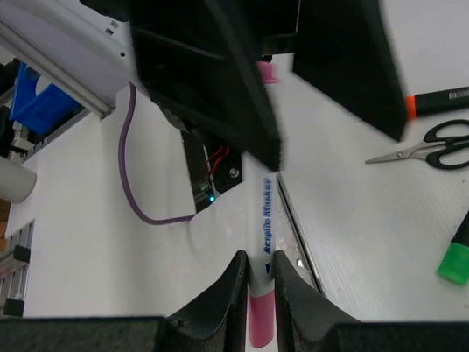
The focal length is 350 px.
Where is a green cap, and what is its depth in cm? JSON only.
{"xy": [461, 260], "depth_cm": 30.2}
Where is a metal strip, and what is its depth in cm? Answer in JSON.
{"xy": [290, 210], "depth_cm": 42.4}
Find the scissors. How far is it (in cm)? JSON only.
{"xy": [455, 144], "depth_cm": 36.0}
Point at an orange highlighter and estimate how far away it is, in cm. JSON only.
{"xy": [442, 101], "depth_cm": 37.5}
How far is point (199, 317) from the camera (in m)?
0.07
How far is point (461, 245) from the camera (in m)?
0.31
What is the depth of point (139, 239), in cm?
52.9
